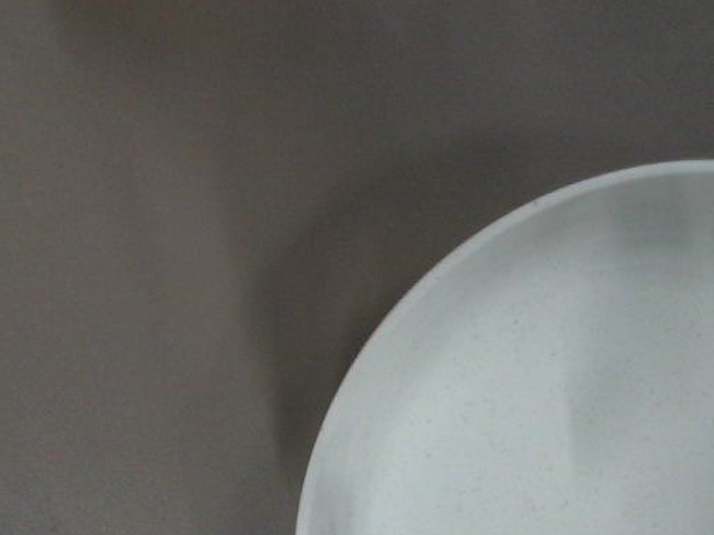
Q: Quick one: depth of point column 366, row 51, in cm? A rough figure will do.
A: 18 cm
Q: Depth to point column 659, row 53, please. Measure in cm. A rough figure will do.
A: 19 cm
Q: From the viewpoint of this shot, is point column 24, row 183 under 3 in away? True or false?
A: false
